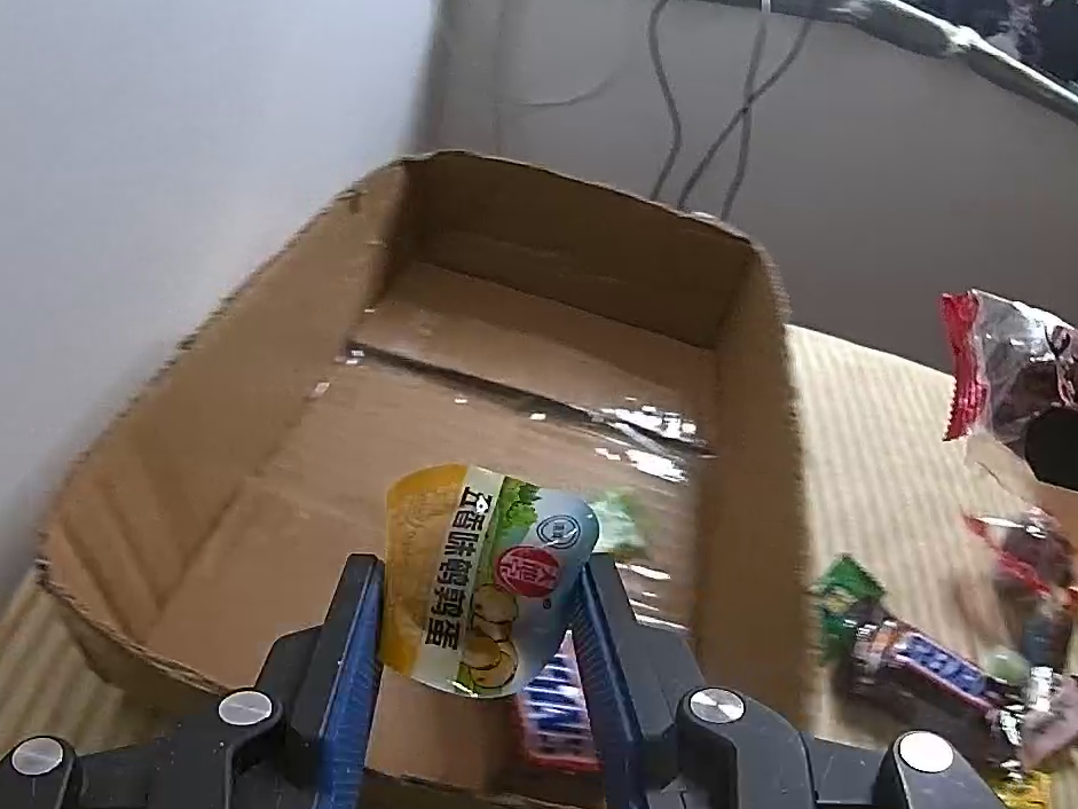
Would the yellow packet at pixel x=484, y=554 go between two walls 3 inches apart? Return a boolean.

true

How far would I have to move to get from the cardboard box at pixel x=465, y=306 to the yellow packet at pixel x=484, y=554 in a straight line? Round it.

Looks like 9 inches.

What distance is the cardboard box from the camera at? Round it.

The depth is 12 inches.

